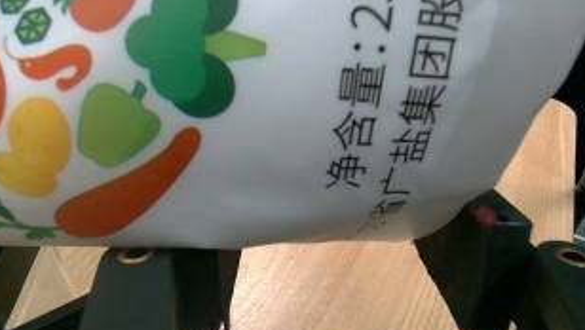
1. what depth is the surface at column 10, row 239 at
~63 mm.
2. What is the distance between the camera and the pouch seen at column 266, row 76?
~54 mm.
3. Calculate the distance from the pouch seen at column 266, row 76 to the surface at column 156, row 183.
~22 mm.
